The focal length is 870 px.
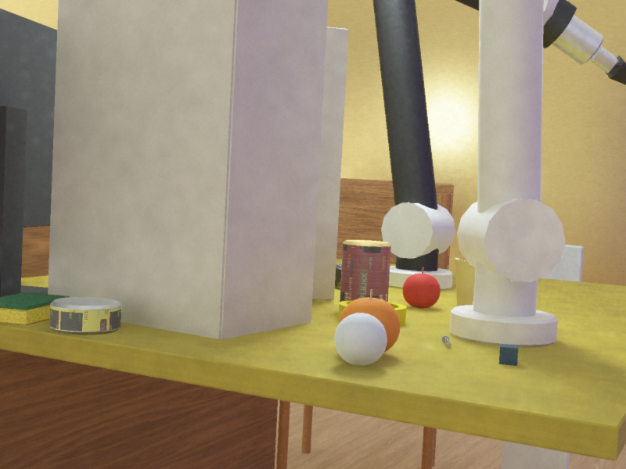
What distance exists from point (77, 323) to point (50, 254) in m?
0.217

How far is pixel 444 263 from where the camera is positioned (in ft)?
8.463

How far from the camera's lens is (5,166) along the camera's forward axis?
4.026 ft

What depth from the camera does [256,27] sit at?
106.6cm

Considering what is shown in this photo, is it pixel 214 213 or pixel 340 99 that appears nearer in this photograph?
pixel 214 213

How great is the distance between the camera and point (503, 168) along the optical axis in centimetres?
112.4

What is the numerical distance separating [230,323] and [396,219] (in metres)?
0.708

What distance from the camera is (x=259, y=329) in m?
1.118

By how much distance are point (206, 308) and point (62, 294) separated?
0.839 ft

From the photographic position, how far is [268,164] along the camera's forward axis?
1107 mm

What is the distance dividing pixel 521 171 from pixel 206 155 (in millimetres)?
403

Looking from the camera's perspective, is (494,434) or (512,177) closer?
(494,434)

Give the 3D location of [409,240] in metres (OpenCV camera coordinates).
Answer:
(0.188, 0.011, 1.694)

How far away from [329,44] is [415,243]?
1.487ft

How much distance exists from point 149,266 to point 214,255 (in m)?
0.106

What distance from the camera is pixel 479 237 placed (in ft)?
3.682

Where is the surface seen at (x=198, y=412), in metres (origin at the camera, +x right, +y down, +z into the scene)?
(-0.274, 0.426, 2.086)

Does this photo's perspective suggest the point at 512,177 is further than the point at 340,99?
No

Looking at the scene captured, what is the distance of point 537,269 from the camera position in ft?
3.656

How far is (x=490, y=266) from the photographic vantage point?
3.682 feet

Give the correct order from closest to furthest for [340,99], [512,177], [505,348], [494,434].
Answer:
[494,434], [505,348], [512,177], [340,99]

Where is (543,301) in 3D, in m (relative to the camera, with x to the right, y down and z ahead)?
(0.427, 0.124, 1.616)

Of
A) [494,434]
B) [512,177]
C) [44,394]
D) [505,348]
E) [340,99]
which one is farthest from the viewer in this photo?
[44,394]
